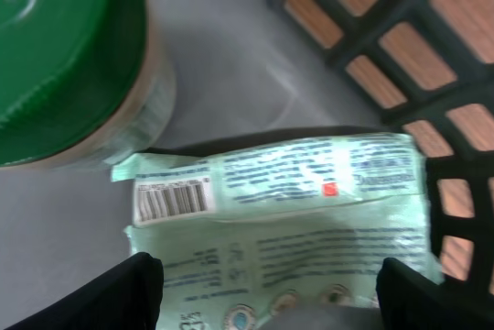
**Question:** Reading the image from left to right, which do you come to first, the pale green packet seen at (275, 198) or the green-lidded jar seen at (56, 74)?
**Answer:** the green-lidded jar

**Question:** If the image were wrongly displayed as its mirror image, which way would one look from the pale green packet seen at (275, 198) to find the green-lidded jar seen at (56, 74), left or right?
**Answer:** right

